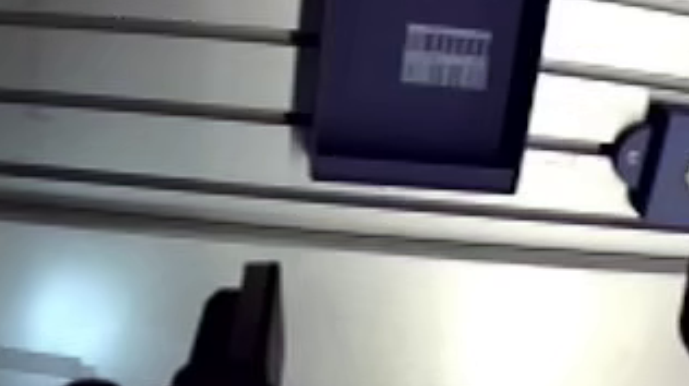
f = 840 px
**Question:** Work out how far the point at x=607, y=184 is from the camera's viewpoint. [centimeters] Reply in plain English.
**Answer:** 53.2 cm.

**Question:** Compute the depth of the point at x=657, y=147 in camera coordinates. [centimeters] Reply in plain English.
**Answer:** The camera is 50.2 cm from the point at x=657, y=147.

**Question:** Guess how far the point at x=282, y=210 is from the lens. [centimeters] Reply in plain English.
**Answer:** 53.1 cm, roughly.

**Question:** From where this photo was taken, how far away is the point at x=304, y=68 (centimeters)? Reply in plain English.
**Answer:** Depth: 49.1 cm.

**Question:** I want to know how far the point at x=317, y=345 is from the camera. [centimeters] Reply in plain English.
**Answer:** About 56.2 cm from the camera.

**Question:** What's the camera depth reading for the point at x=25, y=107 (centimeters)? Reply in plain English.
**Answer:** Roughly 49.2 cm from the viewpoint.

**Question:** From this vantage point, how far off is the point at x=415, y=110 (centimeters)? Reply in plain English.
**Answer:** Maybe 49.8 cm.

